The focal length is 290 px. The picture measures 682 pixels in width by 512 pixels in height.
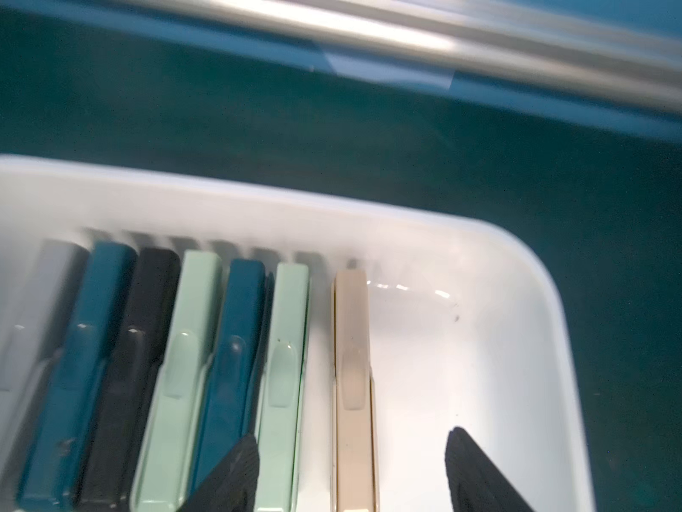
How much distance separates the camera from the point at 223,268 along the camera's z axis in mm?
189

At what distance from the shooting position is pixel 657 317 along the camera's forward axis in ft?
0.757

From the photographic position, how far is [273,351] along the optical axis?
0.162 meters

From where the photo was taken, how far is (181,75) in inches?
10.12

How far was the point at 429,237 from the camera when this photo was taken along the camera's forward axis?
0.167 m

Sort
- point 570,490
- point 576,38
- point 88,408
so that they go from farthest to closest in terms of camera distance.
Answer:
point 576,38, point 88,408, point 570,490

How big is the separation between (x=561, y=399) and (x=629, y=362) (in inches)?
5.86

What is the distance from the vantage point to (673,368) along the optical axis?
219 millimetres

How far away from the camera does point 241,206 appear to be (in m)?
0.160

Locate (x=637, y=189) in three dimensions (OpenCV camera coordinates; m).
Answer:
(0.285, -0.059, 0.267)

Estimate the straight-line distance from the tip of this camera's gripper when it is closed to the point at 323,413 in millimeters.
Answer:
100

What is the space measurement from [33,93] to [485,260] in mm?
360

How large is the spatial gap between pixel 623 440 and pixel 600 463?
0.087 feet

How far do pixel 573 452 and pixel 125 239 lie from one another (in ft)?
0.873

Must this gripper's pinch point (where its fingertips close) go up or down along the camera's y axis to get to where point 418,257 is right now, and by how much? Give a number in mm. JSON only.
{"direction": "up", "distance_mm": 52}

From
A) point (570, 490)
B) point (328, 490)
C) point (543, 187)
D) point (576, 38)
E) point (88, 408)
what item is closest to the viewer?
point (570, 490)

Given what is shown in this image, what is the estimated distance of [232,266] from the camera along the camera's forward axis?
0.174 meters

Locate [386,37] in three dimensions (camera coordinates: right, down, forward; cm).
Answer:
(3.3, -14.5, 20.8)

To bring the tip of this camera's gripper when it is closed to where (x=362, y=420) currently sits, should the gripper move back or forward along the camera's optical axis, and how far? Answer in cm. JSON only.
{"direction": "forward", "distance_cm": 6.8}

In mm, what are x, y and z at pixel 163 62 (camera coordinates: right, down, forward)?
(-154, -157, 259)

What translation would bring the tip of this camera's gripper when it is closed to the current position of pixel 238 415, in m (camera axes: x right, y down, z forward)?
(-0.057, 0.026, 0.058)

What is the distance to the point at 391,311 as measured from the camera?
0.207 metres

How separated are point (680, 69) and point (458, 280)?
8.93 inches

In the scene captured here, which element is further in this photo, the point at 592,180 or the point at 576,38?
the point at 592,180

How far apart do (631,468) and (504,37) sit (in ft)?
0.999

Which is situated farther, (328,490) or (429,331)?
(429,331)

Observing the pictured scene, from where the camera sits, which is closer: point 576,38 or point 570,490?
point 570,490
